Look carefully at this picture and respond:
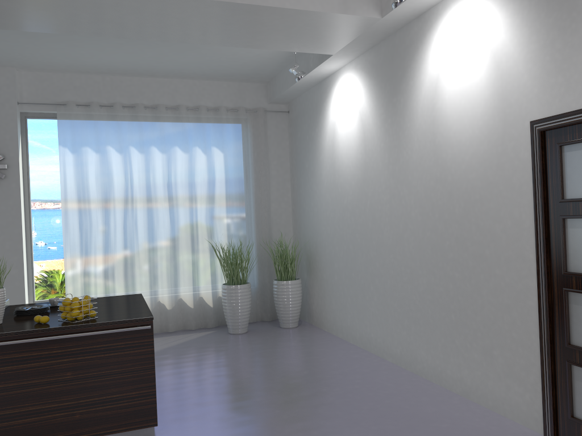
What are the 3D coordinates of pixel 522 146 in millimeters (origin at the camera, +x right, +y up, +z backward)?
(1546, 476, -3363)

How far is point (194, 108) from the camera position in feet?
23.1

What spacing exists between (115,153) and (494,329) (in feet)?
16.8

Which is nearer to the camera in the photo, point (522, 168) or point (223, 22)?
point (522, 168)

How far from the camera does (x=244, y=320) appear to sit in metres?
6.60

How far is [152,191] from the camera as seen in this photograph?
6.85 m

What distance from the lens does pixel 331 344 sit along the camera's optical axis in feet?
19.3

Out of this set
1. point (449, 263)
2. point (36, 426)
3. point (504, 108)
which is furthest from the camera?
point (449, 263)

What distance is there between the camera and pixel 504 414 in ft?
11.9

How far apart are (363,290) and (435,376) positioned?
54.5 inches

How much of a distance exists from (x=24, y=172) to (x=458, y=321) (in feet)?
18.1

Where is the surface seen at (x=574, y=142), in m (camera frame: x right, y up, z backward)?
(1.69, 0.45, -3.01)

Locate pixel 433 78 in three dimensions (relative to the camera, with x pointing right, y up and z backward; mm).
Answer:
(1199, 1170, -4227)

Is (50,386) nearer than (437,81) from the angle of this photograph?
Yes

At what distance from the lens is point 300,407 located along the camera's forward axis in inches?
156

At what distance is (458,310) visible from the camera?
4048mm

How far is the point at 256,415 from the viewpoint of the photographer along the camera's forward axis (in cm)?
385

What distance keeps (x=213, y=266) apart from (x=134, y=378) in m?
3.64

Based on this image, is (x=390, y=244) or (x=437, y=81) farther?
(x=390, y=244)

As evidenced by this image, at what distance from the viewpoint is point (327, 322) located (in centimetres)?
651

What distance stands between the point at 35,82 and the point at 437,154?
513 centimetres

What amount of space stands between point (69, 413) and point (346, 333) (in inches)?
134

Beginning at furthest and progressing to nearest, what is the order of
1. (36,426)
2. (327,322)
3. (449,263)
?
(327,322) → (449,263) → (36,426)
